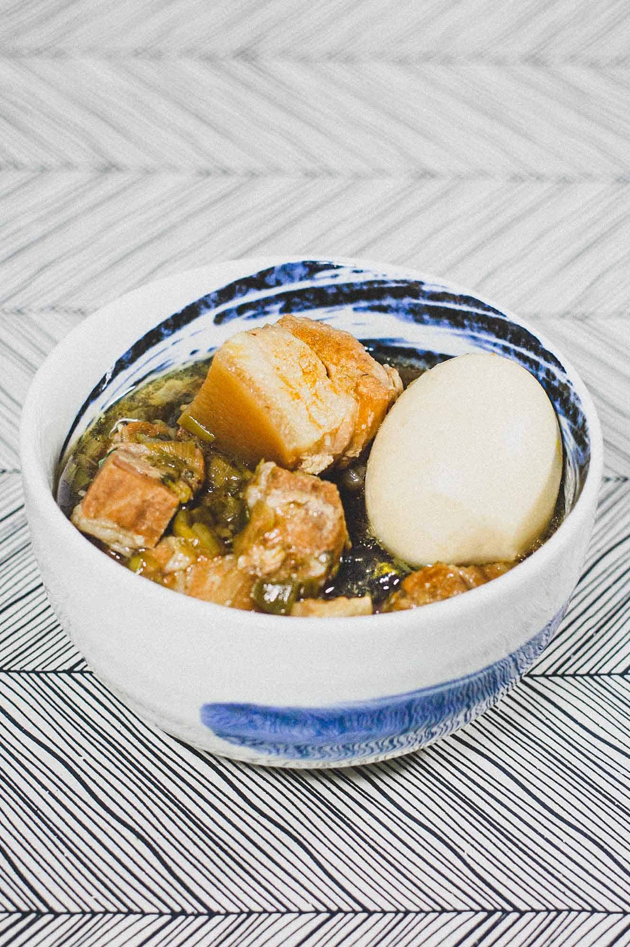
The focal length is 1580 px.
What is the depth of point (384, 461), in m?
0.393
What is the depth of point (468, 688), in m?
0.357
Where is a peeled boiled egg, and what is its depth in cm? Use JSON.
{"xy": [464, 465], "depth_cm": 38.3}
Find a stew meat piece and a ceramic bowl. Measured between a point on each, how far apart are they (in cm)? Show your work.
Stew meat piece: pixel (293, 395), depth: about 39.2 cm
Ceramic bowl: pixel (300, 656), depth: about 33.4 cm
Gap in the image plane: about 5.8 cm
Depth gap = 39.2 - 33.4 = 5.8 cm
Straight-line distance = sqrt(gap in the image plane^2 + depth gap^2) = sqrt(5.8^2 + 5.8^2) = 8.2 cm
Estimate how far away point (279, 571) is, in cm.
36.6
